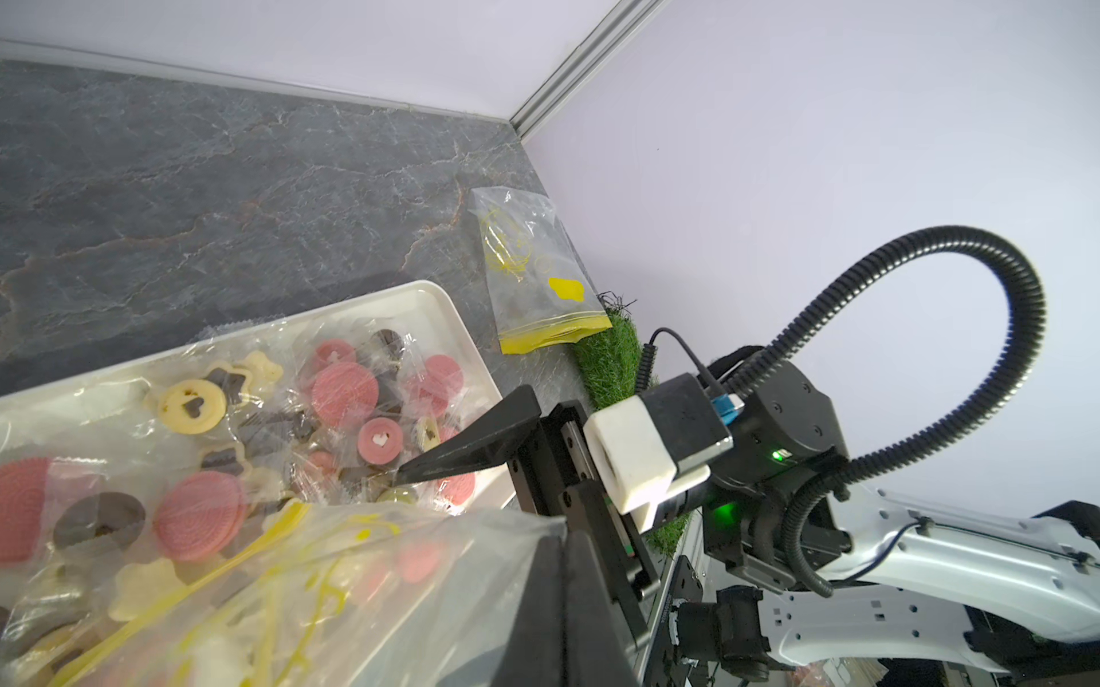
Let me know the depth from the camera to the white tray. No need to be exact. approximately 40 cm
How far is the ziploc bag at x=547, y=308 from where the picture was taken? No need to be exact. approximately 48 cm
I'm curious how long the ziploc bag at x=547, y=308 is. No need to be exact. approximately 20 cm
